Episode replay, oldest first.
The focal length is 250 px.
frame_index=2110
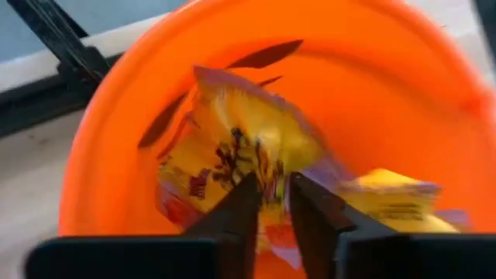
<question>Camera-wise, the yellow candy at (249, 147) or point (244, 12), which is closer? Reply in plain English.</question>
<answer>The nearer to the camera, of the yellow candy at (249, 147) and point (244, 12), is point (244, 12).</answer>
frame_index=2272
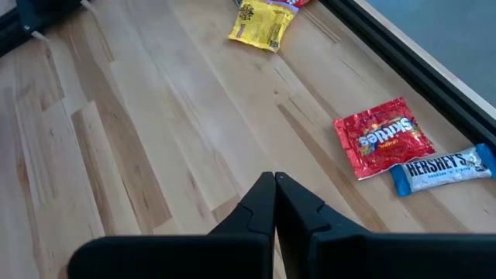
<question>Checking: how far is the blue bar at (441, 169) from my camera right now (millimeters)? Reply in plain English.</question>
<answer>The camera's distance to the blue bar at (441, 169) comes out to 242 millimeters.</answer>
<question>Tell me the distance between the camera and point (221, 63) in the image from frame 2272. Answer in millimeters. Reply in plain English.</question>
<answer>Point (221, 63) in the image from frame 2272 appears at a camera distance of 358 millimeters.</answer>
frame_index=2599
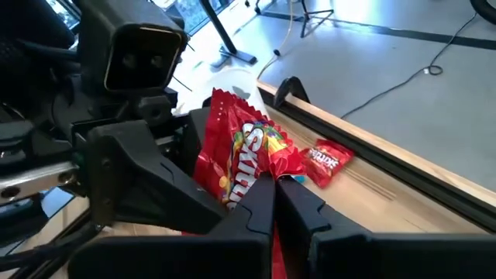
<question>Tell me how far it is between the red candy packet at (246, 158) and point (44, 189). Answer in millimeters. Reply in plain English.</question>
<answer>The red candy packet at (246, 158) and point (44, 189) sit about 97 millimeters from each other.</answer>
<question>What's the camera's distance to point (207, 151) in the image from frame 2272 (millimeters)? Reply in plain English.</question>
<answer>The camera's distance to point (207, 151) in the image from frame 2272 comes out to 318 millimeters.</answer>
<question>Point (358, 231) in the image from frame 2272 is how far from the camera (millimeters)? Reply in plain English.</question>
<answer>Point (358, 231) in the image from frame 2272 has a depth from the camera of 60 millimeters.</answer>
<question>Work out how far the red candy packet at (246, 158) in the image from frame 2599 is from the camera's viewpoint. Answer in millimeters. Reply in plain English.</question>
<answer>The distance between the lens and the red candy packet at (246, 158) in the image from frame 2599 is 117 millimeters.</answer>
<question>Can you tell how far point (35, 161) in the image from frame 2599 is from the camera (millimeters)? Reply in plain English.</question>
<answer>The range from the camera to point (35, 161) in the image from frame 2599 is 119 millimeters.</answer>
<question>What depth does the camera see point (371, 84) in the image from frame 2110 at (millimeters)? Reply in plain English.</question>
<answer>The distance from the camera to point (371, 84) in the image from frame 2110 is 120 millimeters.</answer>
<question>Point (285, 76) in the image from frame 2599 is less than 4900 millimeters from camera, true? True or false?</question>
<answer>True</answer>
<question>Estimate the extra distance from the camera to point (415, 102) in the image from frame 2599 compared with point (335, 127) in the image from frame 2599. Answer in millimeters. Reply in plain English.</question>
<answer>Taking point (335, 127) in the image from frame 2599 as the reference, point (415, 102) in the image from frame 2599 is farther away by 970 millimeters.</answer>
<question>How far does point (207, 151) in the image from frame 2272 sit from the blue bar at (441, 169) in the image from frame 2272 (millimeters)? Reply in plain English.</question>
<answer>Measured point to point, the blue bar at (441, 169) in the image from frame 2272 and point (207, 151) in the image from frame 2272 are 254 millimeters apart.</answer>
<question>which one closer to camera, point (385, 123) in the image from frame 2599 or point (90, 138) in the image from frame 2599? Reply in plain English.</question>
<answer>For point (385, 123) in the image from frame 2599 versus point (90, 138) in the image from frame 2599, closer to the camera is point (90, 138) in the image from frame 2599.</answer>
